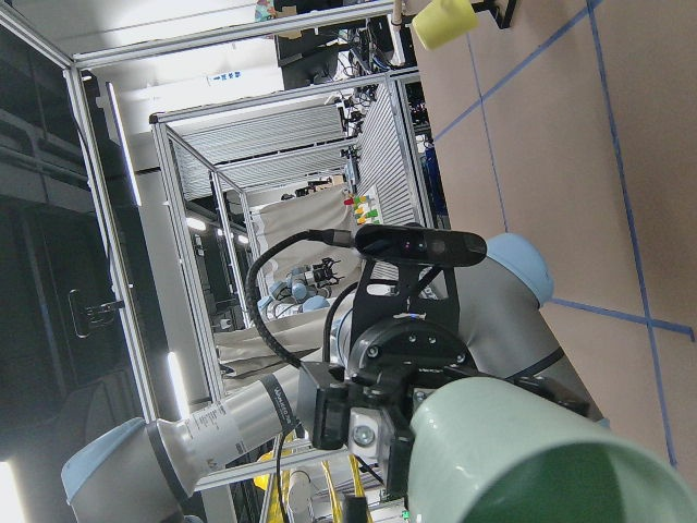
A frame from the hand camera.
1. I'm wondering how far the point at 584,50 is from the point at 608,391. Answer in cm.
50.2
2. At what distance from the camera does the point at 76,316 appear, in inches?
51.5
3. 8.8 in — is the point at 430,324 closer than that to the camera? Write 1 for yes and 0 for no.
0
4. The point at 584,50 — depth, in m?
0.649
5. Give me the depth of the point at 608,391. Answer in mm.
781
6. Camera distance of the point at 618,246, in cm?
67.4
